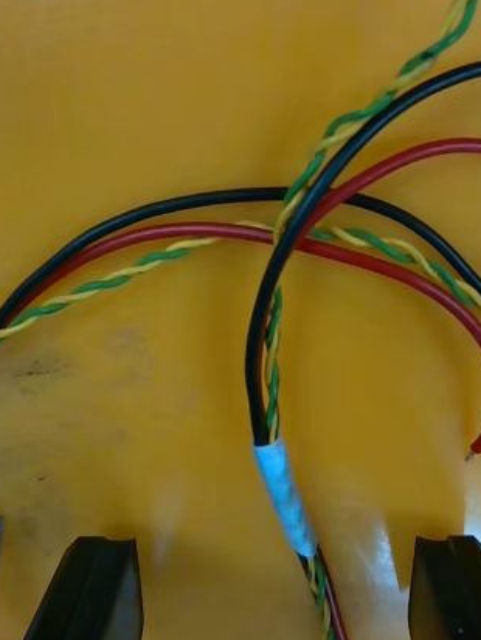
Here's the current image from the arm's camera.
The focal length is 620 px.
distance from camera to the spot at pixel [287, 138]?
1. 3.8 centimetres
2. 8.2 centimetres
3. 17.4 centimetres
2.
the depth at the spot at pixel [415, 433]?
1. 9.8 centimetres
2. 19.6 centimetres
1.
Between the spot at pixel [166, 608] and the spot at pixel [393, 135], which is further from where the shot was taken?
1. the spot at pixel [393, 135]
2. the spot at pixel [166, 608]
2.
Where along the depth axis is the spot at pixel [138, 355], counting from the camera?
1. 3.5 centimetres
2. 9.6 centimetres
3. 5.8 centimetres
2.
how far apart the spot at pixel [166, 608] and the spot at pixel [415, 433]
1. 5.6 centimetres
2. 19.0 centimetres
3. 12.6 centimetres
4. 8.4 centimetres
1.
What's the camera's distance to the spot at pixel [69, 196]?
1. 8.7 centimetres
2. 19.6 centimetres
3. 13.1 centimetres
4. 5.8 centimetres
1.
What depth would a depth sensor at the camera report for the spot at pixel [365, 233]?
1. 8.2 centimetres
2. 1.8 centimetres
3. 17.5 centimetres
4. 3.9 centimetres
1.
